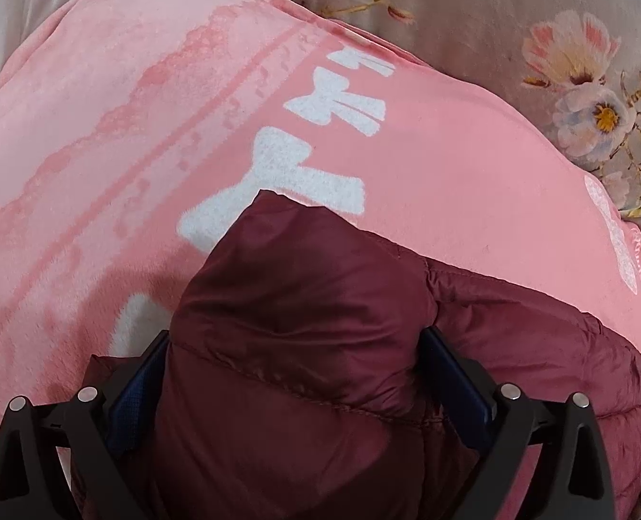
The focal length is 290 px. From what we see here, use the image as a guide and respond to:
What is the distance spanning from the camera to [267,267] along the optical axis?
95mm

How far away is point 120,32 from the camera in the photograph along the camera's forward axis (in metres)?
0.176

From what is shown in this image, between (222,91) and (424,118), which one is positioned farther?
(424,118)

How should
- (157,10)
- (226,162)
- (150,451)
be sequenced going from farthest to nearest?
(157,10), (226,162), (150,451)

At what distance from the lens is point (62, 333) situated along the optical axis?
0.281 ft

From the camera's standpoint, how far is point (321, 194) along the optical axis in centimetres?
17.9

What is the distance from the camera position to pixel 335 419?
3.52 inches

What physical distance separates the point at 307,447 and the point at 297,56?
1.153 ft

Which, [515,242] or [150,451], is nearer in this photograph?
[150,451]

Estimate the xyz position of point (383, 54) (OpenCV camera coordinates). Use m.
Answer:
(0.106, -0.317, 0.369)

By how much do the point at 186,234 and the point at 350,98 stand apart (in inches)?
9.13

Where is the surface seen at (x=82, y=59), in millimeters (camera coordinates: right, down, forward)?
(-226, -194, 161)

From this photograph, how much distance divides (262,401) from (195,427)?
0.025 meters

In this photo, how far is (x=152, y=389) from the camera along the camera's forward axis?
0.082 meters

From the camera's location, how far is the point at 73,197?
0.122m

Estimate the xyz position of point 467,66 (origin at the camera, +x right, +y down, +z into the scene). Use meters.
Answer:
(0.259, -0.321, 0.373)

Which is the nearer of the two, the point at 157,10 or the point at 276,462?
the point at 276,462

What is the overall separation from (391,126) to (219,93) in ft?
0.554

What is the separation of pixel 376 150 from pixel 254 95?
0.118m

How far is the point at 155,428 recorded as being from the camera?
7.8 cm

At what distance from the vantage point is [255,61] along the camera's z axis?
0.240 meters

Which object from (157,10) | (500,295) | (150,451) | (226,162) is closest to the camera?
(150,451)

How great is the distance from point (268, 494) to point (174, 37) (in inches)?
13.39
